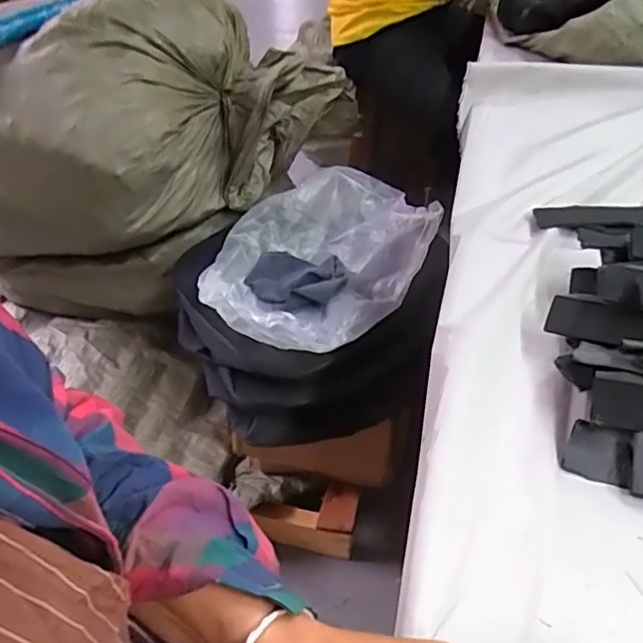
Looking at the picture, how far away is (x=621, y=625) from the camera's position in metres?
0.381

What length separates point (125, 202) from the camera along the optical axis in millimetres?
1043

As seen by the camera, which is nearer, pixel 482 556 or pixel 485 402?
pixel 482 556

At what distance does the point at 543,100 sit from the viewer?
3.290 ft

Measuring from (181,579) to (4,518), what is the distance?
0.353 feet

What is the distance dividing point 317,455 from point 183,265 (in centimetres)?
42.6

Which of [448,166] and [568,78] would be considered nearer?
[568,78]

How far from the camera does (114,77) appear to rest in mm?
989

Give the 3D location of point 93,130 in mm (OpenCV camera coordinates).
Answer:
(-369, -308, 975)

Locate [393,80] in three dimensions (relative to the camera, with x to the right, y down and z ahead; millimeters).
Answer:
(175, -587, 1466)

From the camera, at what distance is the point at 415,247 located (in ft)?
3.349

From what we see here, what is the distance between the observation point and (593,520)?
1.461 ft

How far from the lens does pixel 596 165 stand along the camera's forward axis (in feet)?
2.723

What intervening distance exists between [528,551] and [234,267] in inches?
28.89

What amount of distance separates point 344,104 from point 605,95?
501 millimetres

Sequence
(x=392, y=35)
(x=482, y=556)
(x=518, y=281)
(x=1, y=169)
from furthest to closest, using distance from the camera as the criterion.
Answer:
(x=392, y=35) → (x=1, y=169) → (x=518, y=281) → (x=482, y=556)

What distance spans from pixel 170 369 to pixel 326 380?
1.903 feet

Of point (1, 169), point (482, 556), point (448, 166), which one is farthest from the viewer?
point (448, 166)

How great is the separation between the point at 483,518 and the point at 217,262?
703 mm

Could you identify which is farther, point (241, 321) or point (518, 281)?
point (241, 321)

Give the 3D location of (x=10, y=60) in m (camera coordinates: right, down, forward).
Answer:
(-0.516, -0.433, 1.000)

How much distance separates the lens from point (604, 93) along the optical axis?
3.231 feet

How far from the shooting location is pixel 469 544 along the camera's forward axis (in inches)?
17.06
